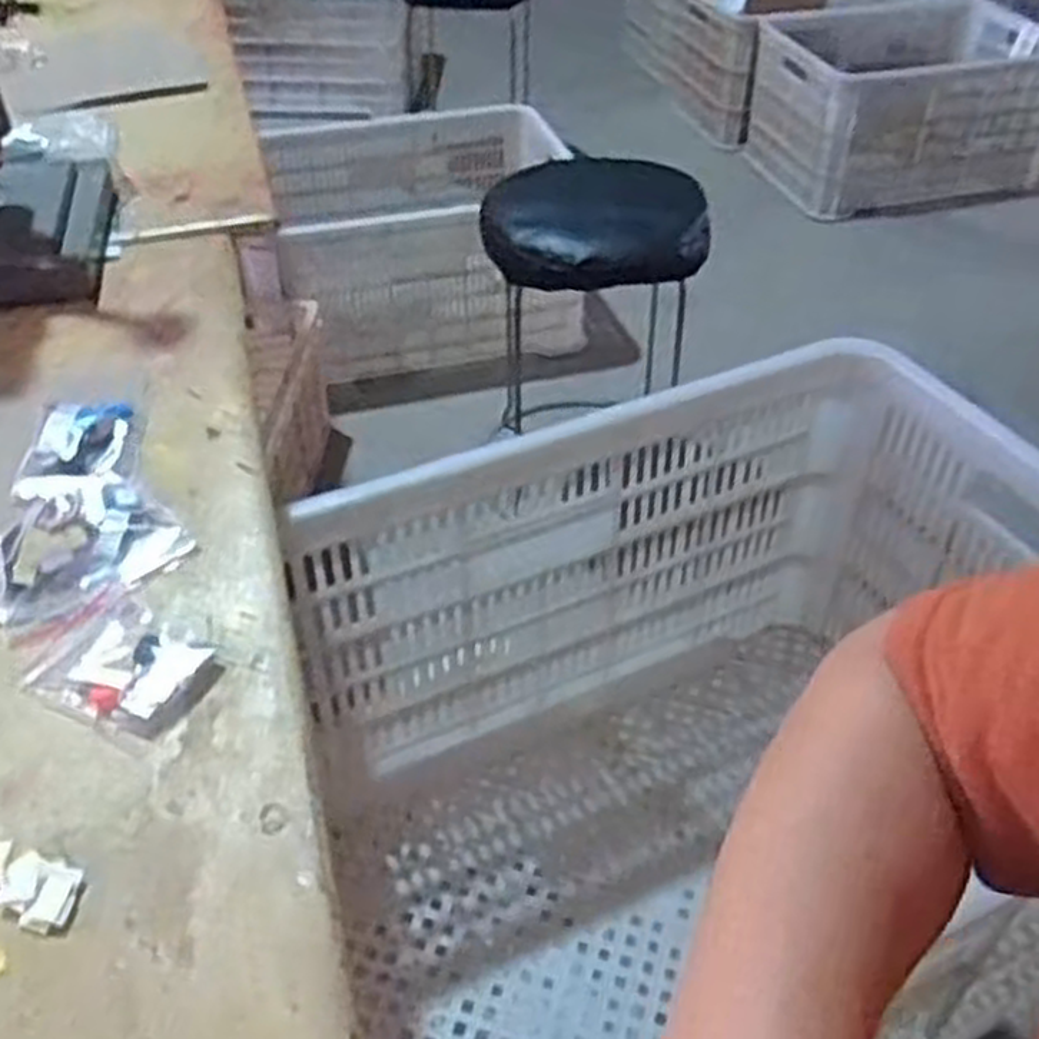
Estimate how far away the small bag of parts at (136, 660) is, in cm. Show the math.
Edges: (63, 636), (191, 709)
Real span ≈ 6.5 cm
Span in pixels = sqrt((191 - 63)^2 + (709 - 636)^2) = 147 px
Focal length ≈ 1070 px
Depth = focal length * real span / span in pixels = 1070 * 6.5 / 147 = 47.3 cm
